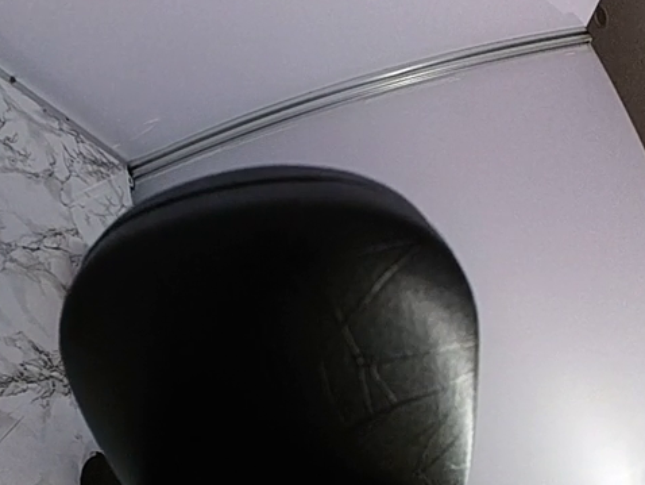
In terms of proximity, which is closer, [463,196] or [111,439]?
[111,439]

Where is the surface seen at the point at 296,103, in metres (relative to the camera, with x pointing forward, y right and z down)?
(0.813, -0.047, -0.256)

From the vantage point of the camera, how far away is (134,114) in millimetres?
690

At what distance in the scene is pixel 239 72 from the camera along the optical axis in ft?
2.270

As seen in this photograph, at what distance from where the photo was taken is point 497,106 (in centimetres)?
78.9

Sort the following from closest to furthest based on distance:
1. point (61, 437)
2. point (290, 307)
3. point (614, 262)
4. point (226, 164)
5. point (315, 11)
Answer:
point (290, 307) → point (61, 437) → point (315, 11) → point (614, 262) → point (226, 164)

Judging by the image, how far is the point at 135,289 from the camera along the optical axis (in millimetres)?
54

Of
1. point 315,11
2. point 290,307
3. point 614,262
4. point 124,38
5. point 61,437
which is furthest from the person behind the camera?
point 614,262

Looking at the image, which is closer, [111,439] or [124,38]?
[111,439]

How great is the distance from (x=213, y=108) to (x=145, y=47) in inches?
7.95

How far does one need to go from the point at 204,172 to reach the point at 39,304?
1.504 feet

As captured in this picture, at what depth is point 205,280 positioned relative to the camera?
0.054m

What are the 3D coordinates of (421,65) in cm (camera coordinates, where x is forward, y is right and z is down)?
(80.4, 18.6, -33.4)

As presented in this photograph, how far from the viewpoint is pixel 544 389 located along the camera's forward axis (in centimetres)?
66.0

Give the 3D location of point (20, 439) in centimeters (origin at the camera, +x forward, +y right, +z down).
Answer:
(32.7, -27.8, 17.5)

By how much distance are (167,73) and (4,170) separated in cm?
29.7

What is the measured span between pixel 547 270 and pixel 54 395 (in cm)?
73.5

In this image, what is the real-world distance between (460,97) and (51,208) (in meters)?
0.704

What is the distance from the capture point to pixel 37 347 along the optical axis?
401 mm

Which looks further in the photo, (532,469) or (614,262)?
(614,262)

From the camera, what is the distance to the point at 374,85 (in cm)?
81.2

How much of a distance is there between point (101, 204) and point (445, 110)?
613 mm

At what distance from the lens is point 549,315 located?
0.688m
